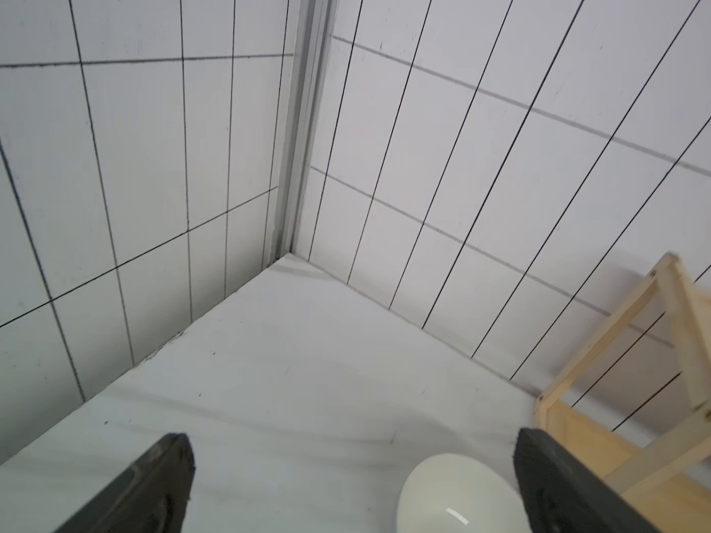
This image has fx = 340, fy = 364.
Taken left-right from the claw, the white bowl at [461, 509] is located 0.100 meters to the right.
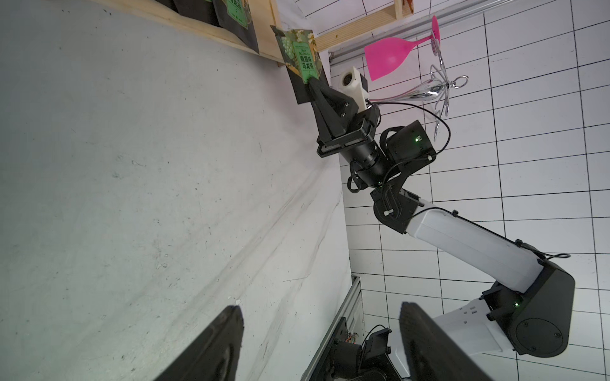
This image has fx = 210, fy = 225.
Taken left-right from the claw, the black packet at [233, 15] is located 0.099 meters to the left.
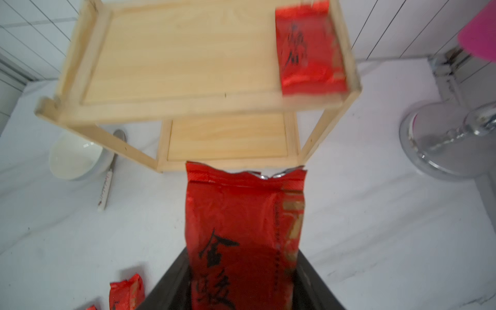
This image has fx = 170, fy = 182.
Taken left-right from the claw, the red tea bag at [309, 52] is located 0.060 meters to the right.
